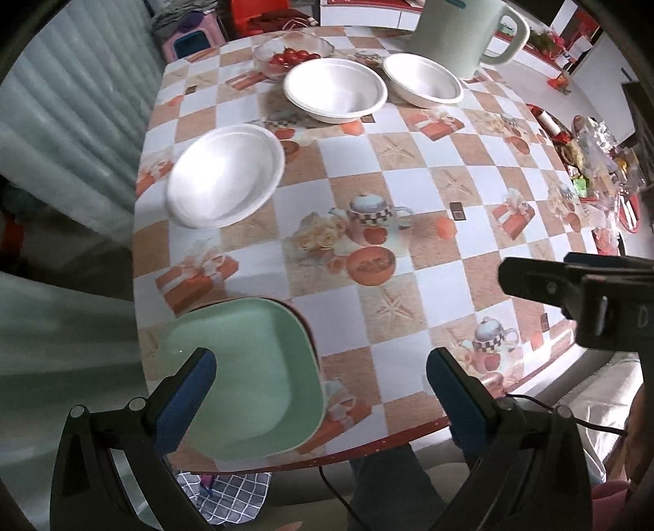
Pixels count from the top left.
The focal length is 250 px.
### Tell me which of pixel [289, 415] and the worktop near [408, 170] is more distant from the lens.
The worktop near [408, 170] is more distant.

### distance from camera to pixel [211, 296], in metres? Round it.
Approximately 0.24 metres.

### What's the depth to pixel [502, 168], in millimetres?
Looks like 276 millimetres.

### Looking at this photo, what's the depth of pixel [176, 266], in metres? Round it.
Pixel [176, 266] sits about 0.25 metres away.

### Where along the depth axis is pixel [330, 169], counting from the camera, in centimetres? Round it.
I'd estimate 27 centimetres.

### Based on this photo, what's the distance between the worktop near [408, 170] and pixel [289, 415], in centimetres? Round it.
My estimate is 30 centimetres.

